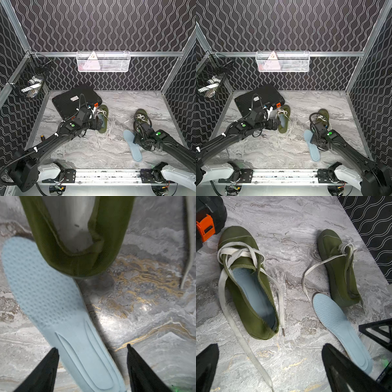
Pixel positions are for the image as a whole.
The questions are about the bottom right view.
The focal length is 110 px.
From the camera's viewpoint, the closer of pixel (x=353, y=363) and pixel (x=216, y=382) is pixel (x=353, y=363).
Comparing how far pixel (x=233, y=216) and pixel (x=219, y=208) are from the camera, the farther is pixel (x=233, y=216).
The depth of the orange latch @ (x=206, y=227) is 7.5 in.
